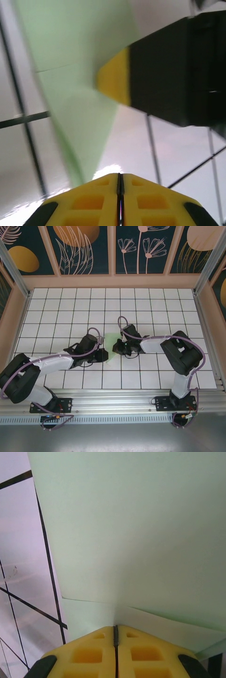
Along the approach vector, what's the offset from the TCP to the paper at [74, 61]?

6.5 cm.

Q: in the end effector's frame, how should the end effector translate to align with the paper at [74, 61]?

3.3 cm to the left and 4.7 cm up.

